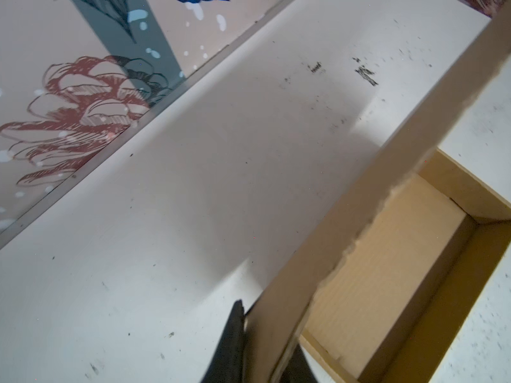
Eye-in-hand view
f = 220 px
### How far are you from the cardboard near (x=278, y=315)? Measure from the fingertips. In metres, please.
about 0.018 metres

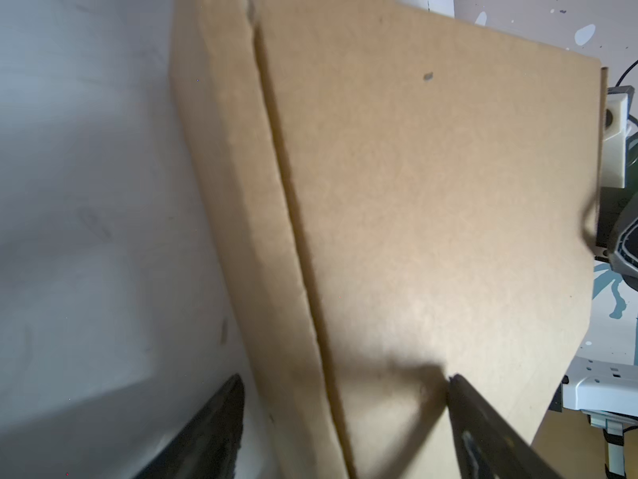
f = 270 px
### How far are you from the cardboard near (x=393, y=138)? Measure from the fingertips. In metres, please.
about 0.079 metres

